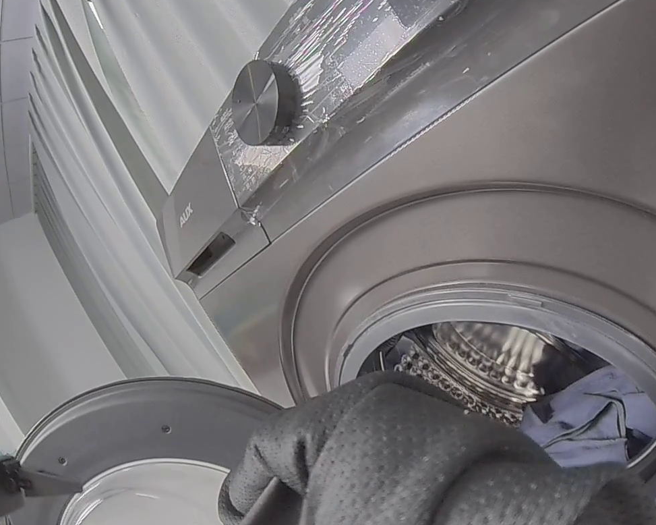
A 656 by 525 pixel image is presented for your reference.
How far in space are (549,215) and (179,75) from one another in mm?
1292

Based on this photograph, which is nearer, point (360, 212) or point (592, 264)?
point (592, 264)

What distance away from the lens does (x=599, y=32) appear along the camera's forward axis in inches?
4.31

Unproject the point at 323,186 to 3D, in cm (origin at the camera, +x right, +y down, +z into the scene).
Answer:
(-0.3, -5.2, 23.9)

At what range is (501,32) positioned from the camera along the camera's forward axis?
5.28 inches

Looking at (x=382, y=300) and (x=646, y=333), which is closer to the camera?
(x=646, y=333)

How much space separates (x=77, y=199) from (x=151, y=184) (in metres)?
1.38

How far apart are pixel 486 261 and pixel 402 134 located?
92 millimetres

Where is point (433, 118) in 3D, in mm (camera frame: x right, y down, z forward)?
(56, -77, 174)

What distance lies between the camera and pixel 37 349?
311.8 centimetres

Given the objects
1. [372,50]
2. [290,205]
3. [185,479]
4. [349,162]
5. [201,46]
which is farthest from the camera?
[201,46]

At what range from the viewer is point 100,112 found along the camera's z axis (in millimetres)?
1513

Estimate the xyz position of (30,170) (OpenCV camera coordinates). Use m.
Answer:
(-3.315, -1.016, 3.097)

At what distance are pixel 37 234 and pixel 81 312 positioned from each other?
117.4 cm

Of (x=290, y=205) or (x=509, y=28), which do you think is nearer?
(x=509, y=28)

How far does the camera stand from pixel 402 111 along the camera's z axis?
0.18 metres

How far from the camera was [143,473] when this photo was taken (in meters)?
0.32

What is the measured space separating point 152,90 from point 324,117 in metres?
1.33

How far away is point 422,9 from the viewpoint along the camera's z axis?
14.5 centimetres

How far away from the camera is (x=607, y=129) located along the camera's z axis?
12.6cm

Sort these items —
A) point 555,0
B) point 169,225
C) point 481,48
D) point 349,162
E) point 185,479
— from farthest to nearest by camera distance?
1. point 169,225
2. point 185,479
3. point 349,162
4. point 481,48
5. point 555,0

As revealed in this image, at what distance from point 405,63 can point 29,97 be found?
354.1 cm

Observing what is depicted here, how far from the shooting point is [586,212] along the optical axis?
151mm
